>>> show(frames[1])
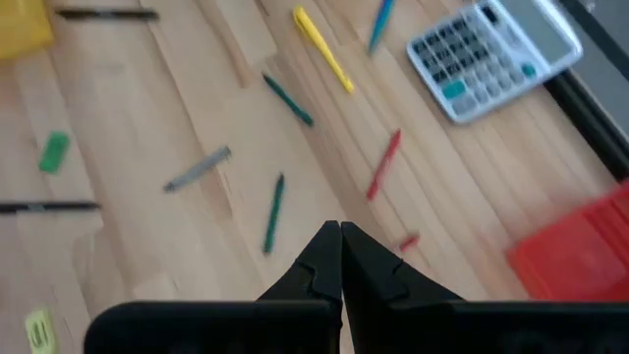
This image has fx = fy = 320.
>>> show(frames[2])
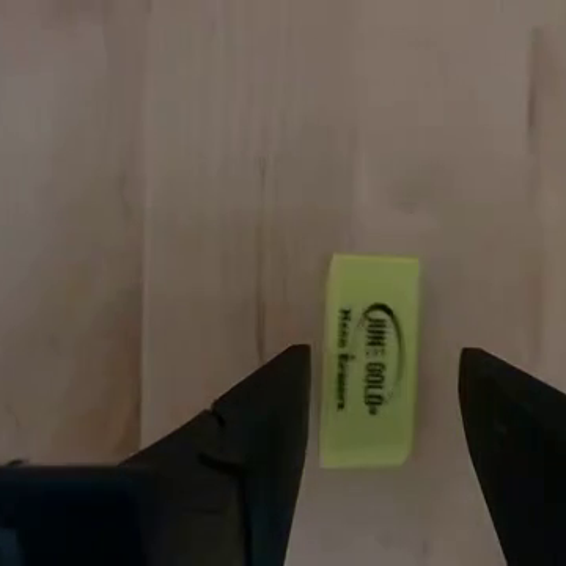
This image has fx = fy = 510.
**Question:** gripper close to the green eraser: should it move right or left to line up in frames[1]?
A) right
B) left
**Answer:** B

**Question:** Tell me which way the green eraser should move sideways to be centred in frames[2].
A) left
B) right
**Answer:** A

